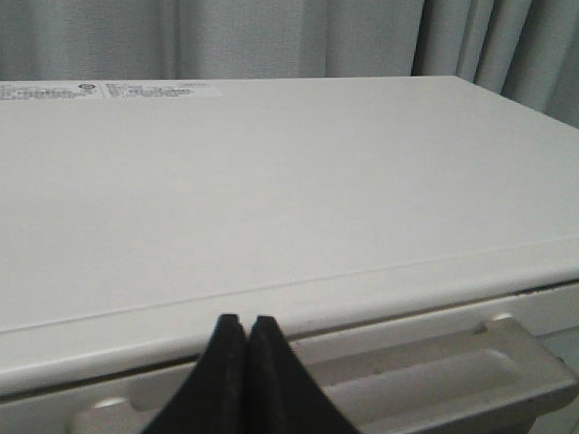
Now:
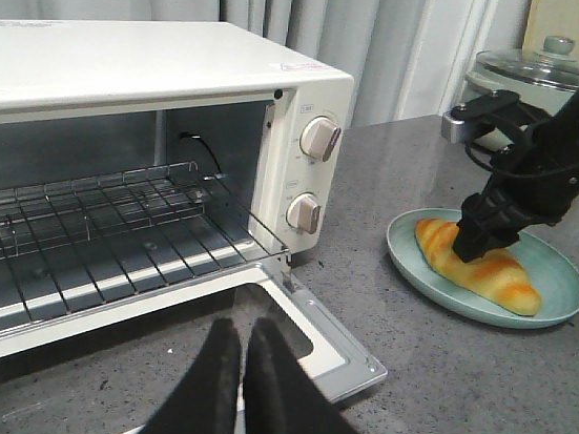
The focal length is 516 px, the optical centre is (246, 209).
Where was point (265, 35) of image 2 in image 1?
[480, 80]
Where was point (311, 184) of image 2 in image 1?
out of view
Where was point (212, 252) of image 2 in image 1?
out of view
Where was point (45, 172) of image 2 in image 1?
hidden
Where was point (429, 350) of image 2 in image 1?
out of view
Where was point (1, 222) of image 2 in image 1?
hidden
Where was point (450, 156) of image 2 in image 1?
out of view
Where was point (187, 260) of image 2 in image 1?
out of view
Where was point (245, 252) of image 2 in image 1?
out of view
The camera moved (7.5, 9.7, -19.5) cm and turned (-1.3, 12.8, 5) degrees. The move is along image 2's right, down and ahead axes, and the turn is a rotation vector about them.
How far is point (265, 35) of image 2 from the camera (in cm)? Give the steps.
Same point in image 1: (480, 80)
Lens distortion: small
Corrected for the turn = (480, 80) rotated by (1.3, -12.8, -5) degrees = (341, 63)
Shift in x = 341 − 265 = 76 px
Pixels from centre = 341 − 246 = 95 px
Depth = (focal length × move right − pixels from centre × move ahead) / shift = (516 × 7.5 − 95 × (-19.5)) / 76 = (3870 − (-1852.5)) / 76 = 5722.5 / 76 = 75.3 cm
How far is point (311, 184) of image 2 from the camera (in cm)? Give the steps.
Same point in image 1: out of view, so can't triangulate
Estimated depth ≈ 46.3 cm
